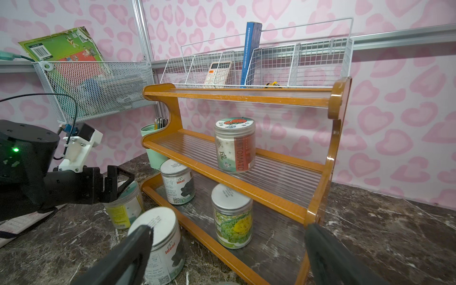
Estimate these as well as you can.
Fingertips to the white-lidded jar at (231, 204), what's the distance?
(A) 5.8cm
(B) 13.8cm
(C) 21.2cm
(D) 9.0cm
(C) 21.2cm
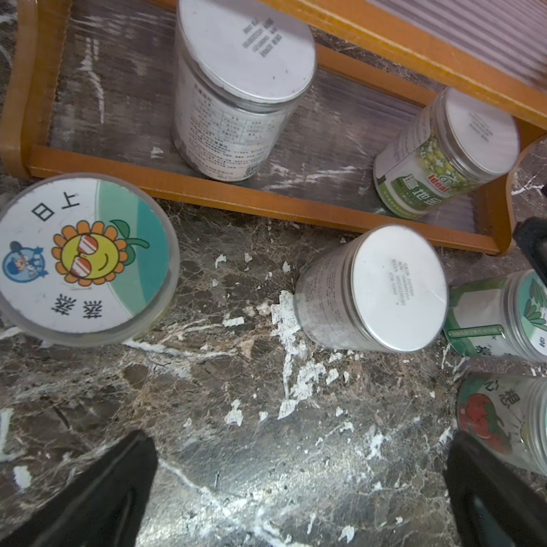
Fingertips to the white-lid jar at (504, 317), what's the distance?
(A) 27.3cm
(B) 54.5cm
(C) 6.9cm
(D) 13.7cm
(A) 27.3cm
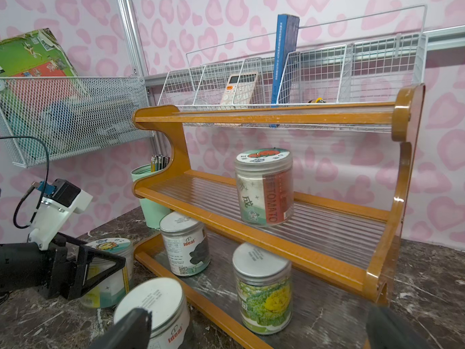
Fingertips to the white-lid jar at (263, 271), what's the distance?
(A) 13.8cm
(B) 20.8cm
(B) 20.8cm
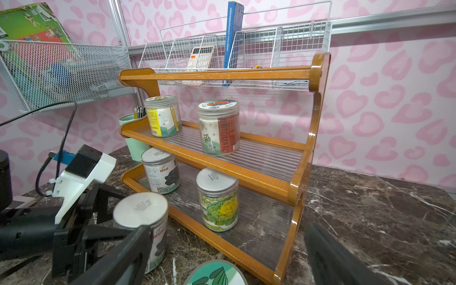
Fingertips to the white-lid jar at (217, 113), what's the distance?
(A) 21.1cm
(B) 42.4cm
(A) 21.1cm
